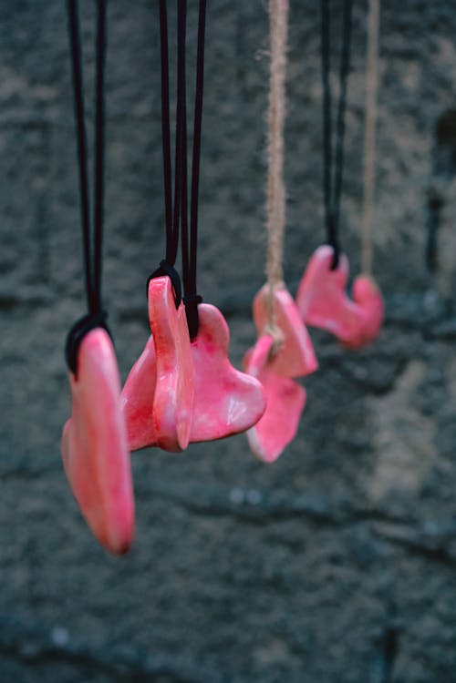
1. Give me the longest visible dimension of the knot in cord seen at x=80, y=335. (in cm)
1.5 centimeters
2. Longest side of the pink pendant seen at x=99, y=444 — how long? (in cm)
4.9 centimeters
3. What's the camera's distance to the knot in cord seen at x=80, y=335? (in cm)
21.4 centimeters
